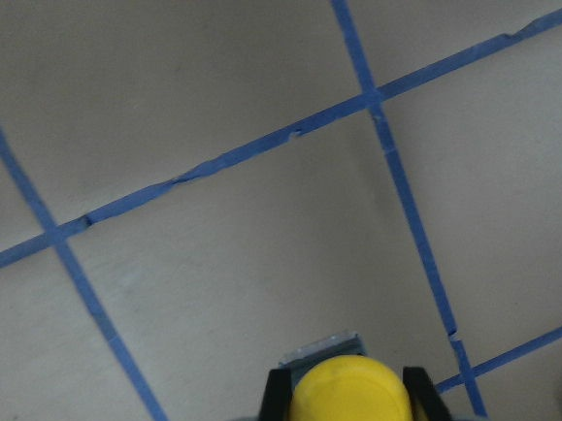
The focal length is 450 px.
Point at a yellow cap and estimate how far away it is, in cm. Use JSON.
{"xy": [350, 414], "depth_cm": 13.7}
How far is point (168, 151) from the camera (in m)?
0.309
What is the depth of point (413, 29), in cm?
31.0
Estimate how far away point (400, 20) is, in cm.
30.8
